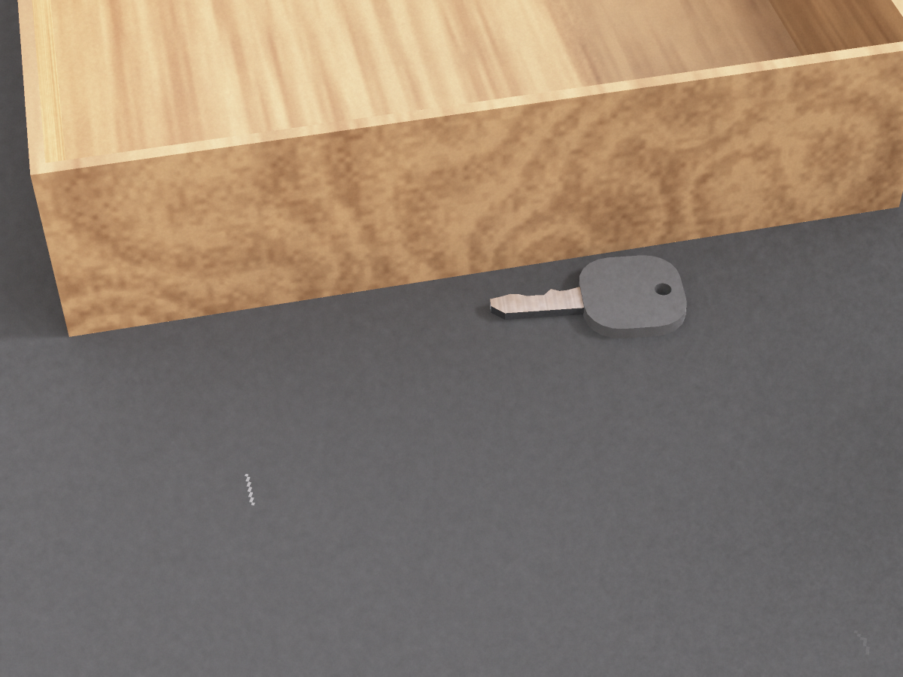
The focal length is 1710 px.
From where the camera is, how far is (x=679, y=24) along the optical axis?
0.48 m

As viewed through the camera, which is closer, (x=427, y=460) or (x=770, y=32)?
(x=427, y=460)

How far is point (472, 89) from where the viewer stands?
456 millimetres

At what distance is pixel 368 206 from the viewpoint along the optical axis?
38.9cm

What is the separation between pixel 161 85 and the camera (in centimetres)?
45.9

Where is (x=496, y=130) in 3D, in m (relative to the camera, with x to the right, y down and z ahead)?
(0.010, -0.046, 0.381)

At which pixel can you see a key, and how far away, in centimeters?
[611,299], 40.0 centimeters

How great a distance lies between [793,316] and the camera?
1.314 feet

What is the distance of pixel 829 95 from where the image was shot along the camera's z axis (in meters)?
0.40

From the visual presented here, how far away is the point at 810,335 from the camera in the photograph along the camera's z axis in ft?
1.30

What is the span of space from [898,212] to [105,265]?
0.635ft

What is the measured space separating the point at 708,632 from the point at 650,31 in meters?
0.20

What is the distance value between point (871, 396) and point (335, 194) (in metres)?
0.13

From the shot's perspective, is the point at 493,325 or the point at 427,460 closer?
the point at 427,460

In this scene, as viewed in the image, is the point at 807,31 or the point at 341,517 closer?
the point at 341,517

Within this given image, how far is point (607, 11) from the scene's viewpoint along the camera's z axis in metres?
0.48

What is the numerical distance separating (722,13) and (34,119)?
202 mm

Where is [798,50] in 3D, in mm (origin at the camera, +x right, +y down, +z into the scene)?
(95, -79, 467)
